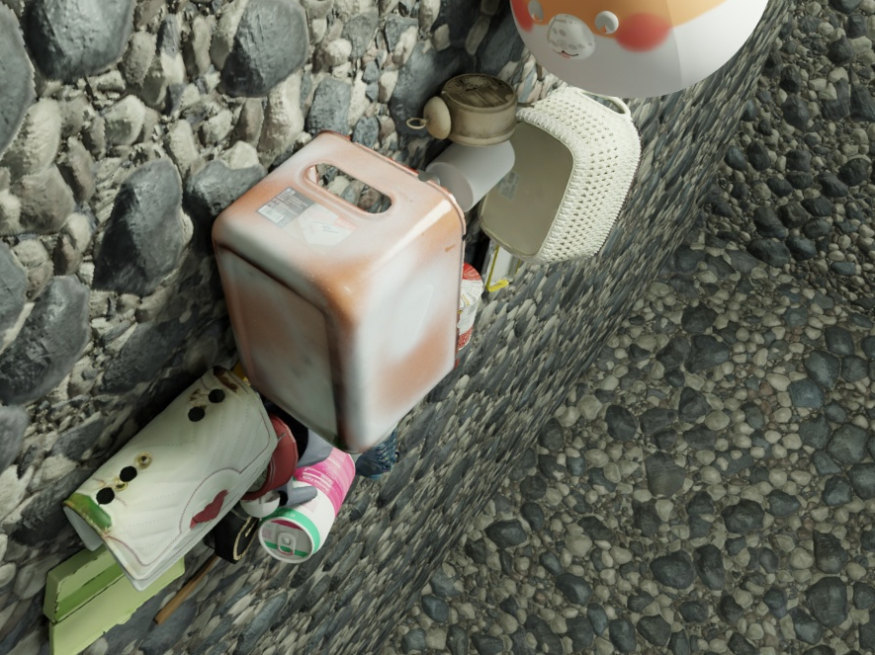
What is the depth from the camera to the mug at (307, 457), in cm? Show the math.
Edge pixels: (266, 400), (281, 508)
True span across the view ≈ 13.3 cm
Span in pixels = √((281 - 266)² + (508 - 400)²) = 109 px
Focal length ≈ 910 px
Distance = focal length × true span / span in pixels = 910 × 13.3 / 109 = 111.0 cm
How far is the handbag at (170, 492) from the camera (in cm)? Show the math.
Edge pixels: (88, 549), (258, 394)
True span across the view ≈ 22.5 cm
Span in pixels = √((258 - 88)² + (549 - 394)²) = 230 px
Distance = focal length × true span / span in pixels = 910 × 22.5 / 230 = 89.0 cm
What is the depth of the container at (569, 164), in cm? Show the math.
Edge pixels: (595, 94), (529, 263)
True span across the view ≈ 25.7 cm
Span in pixels = √((595 - 529)² + (263 - 94)²) = 181 px
Distance = focal length × true span / span in pixels = 910 × 25.7 / 181 = 129.2 cm
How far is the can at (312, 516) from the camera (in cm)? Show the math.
Edge pixels: (345, 453), (275, 559)
True span across the view ≈ 16.8 cm
Span in pixels = √((345 - 275)² + (559 - 453)²) = 127 px
Distance = focal length × true span / span in pixels = 910 × 16.8 / 127 = 120.4 cm
